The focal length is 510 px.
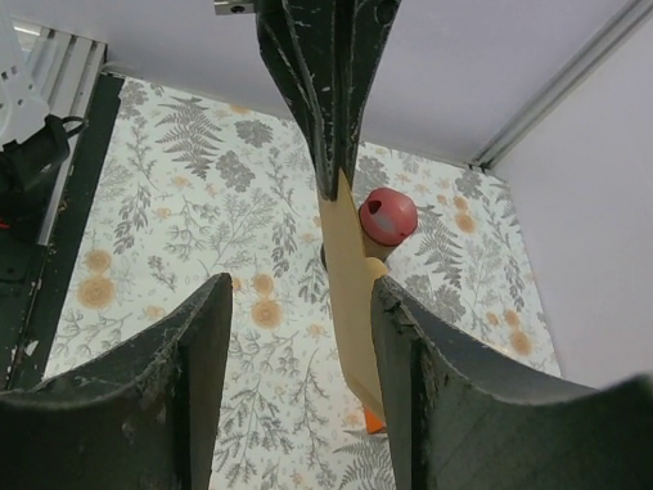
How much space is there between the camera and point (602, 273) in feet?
2.477

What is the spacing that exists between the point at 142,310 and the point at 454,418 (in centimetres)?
55.6

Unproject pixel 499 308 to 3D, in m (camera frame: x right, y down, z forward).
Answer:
(0.271, 0.098, 0.805)

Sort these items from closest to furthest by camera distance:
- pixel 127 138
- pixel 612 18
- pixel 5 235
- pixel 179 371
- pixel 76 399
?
1. pixel 76 399
2. pixel 179 371
3. pixel 5 235
4. pixel 127 138
5. pixel 612 18

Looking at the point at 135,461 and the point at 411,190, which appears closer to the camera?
the point at 135,461

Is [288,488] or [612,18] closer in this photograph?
[288,488]

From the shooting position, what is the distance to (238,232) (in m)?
0.680

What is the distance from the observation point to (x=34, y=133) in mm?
455

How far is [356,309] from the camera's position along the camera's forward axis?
0.203 m

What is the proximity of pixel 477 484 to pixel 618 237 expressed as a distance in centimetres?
78.5

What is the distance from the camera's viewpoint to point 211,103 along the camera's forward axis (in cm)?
77.8

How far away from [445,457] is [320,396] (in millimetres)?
556

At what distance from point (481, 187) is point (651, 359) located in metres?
0.396

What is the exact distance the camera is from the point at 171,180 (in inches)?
26.66

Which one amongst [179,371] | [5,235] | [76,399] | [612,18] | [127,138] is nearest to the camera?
[76,399]

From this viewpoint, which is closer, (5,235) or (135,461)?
(135,461)

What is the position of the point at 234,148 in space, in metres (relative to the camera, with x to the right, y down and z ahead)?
(-0.139, -0.146, 0.752)

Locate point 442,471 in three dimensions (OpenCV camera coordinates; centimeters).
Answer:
(1.8, 3.4, 7.8)

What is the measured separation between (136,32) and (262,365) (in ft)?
1.731

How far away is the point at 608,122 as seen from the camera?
2.555ft

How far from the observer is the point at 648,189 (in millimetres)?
707

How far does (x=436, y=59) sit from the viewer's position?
0.813m

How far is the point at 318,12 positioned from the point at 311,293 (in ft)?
1.748
